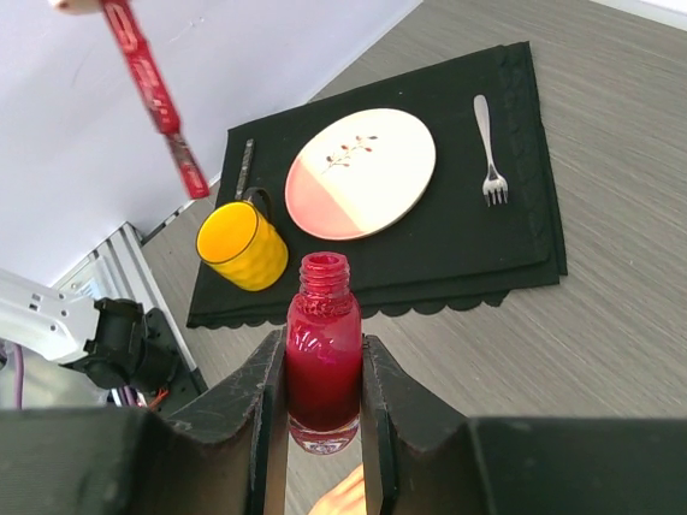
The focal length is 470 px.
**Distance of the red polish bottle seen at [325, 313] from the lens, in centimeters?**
12cm

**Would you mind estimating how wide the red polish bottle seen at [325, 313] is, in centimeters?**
2cm

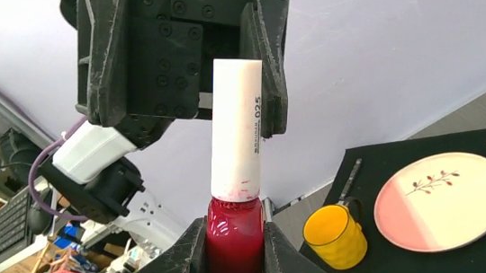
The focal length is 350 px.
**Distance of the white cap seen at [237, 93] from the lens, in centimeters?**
11cm

